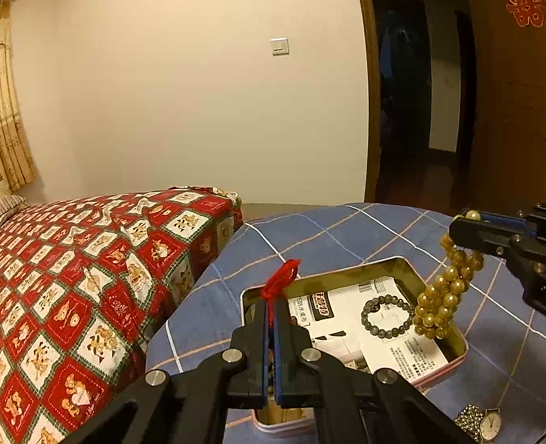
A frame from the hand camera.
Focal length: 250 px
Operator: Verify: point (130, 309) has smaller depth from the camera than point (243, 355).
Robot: no
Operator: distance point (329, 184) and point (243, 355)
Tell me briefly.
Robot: roughly 142.8 cm
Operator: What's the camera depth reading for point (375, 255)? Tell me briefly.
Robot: 34.3 cm.
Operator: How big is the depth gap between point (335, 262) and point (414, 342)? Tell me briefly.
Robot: 13.0 cm more distance.
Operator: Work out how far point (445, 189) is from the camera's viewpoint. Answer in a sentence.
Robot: The depth is 201.2 cm.
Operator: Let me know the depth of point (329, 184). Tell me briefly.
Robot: Close to 143.4 cm.
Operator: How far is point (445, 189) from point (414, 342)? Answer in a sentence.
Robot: My estimate is 243.1 cm.
